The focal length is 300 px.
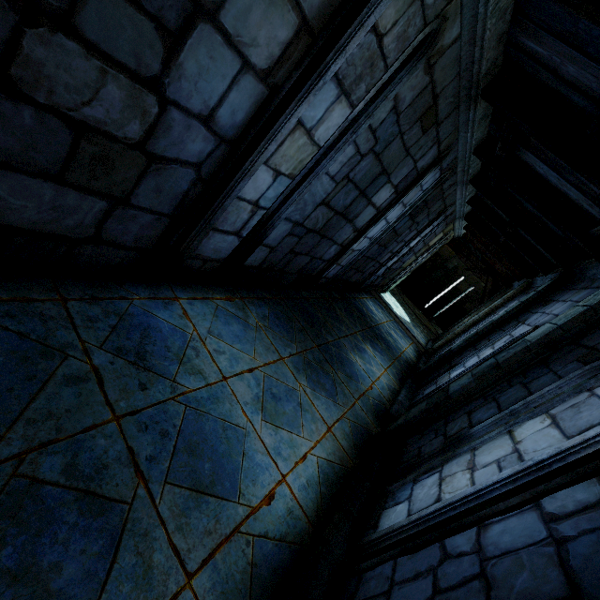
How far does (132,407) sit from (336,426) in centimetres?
251

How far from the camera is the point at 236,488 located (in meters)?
2.30

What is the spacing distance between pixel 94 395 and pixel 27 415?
36 cm

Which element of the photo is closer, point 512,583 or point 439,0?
point 512,583

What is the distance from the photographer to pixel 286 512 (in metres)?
2.48

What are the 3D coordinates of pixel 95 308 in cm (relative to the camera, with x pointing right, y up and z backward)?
(-170, -7, -248)

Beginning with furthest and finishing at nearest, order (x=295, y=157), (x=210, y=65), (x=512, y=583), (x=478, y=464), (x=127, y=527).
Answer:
(x=295, y=157) > (x=478, y=464) > (x=210, y=65) > (x=127, y=527) > (x=512, y=583)

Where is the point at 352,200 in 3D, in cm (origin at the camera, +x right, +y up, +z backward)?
(83, 157, -472)

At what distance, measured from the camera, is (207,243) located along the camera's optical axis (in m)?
3.40

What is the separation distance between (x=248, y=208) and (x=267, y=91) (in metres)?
1.21

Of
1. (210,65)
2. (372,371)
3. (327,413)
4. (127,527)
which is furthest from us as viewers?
(372,371)

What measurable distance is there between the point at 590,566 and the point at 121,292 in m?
3.41

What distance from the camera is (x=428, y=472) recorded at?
2768 millimetres

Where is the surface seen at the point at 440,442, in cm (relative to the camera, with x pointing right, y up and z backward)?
(151, -153, -323)

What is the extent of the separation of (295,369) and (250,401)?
1.10 meters

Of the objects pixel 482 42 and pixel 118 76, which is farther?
pixel 482 42

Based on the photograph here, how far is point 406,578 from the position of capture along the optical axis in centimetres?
177

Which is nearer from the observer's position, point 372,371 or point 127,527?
point 127,527

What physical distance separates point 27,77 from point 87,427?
195 centimetres

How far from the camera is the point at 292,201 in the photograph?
375 cm

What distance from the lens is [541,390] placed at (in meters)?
2.68

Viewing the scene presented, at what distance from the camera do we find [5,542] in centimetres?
135

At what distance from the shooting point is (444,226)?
10.4 metres
